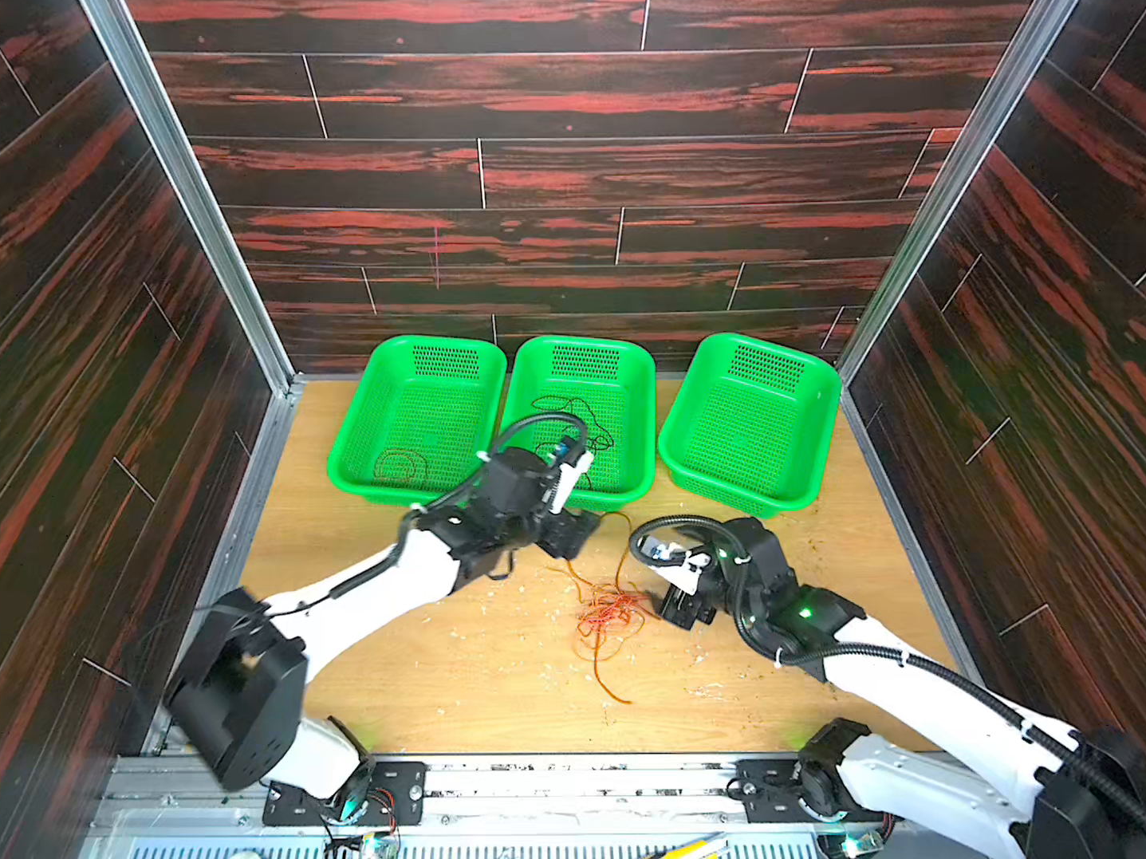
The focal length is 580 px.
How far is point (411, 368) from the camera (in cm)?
119.4
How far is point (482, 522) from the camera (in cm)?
64.9
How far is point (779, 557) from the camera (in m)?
0.626
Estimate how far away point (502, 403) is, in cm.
105.5
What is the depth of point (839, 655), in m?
0.552
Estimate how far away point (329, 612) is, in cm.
47.5
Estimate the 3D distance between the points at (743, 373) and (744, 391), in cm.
3.6
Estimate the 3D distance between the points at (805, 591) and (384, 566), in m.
0.452
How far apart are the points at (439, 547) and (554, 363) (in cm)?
67.3
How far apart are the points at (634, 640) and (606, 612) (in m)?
0.063
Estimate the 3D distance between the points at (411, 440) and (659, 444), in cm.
46.3
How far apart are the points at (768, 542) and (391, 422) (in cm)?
75.0
